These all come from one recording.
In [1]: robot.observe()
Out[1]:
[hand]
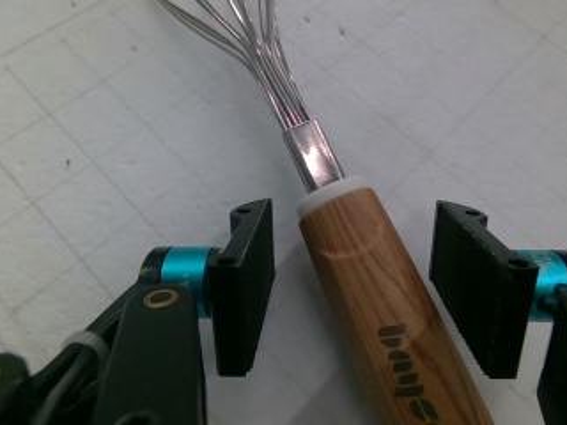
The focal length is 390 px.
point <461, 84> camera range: 0.137 m.
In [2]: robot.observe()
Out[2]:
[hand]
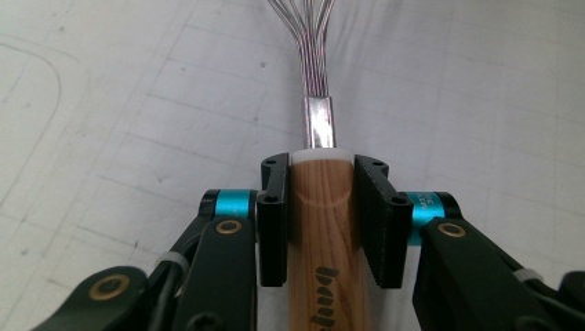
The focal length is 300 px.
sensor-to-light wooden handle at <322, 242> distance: 0.078 m.
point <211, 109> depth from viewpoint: 0.125 m.
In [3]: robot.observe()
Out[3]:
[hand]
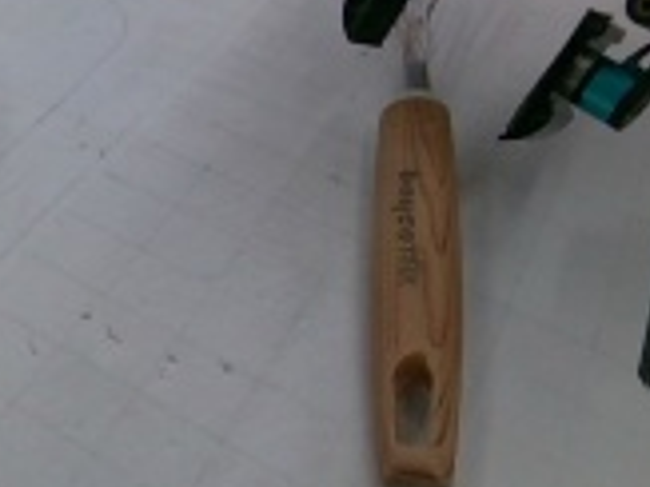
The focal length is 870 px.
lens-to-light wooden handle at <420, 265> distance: 0.235 m.
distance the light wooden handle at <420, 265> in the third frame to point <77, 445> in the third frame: 0.098 m.
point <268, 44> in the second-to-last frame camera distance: 0.136 m.
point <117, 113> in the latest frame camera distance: 0.280 m.
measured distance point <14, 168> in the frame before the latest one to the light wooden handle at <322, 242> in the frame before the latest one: 0.125 m.
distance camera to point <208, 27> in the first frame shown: 0.144 m.
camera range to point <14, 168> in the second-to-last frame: 0.118 m.
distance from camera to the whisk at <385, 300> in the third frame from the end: 0.075 m.
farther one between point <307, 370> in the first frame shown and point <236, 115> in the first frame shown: Point <236, 115> in the first frame shown.
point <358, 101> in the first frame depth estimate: 0.133 m.
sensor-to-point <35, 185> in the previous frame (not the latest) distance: 0.115 m.
